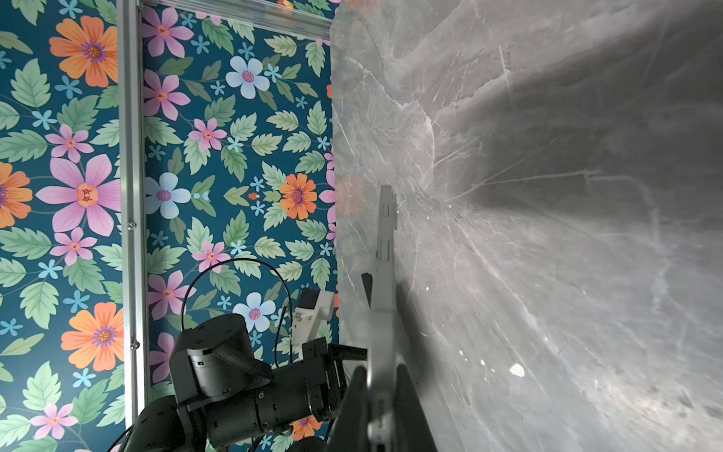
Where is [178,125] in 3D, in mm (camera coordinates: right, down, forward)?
(-383, -199, 614)

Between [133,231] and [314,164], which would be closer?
[133,231]

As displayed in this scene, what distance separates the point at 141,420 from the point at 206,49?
2.095 ft

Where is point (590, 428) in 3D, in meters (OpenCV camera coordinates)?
(0.134, 0.111, 0.160)

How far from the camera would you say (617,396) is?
0.478ft

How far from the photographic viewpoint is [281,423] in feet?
1.017

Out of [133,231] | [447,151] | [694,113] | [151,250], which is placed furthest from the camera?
[151,250]

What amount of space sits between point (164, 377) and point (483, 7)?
0.794 metres

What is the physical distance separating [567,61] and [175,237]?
697mm

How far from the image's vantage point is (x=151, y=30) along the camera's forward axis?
589 millimetres

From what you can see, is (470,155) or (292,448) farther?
(292,448)

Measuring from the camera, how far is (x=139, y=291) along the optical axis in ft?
1.854

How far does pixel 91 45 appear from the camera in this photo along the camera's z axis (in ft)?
1.825

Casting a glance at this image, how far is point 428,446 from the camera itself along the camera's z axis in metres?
0.063

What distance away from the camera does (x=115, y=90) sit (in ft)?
1.870

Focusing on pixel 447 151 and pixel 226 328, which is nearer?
pixel 447 151

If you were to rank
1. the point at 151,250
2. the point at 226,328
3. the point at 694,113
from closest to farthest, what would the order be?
the point at 694,113
the point at 226,328
the point at 151,250

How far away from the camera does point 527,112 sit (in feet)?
0.617

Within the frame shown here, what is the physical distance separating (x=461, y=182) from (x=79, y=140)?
2.283 ft

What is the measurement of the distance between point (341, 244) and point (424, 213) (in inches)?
12.74

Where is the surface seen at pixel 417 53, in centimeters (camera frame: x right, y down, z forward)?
(6.5, -18.3, 31.1)

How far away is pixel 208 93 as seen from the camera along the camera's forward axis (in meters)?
0.630

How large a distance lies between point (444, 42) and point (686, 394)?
0.949ft
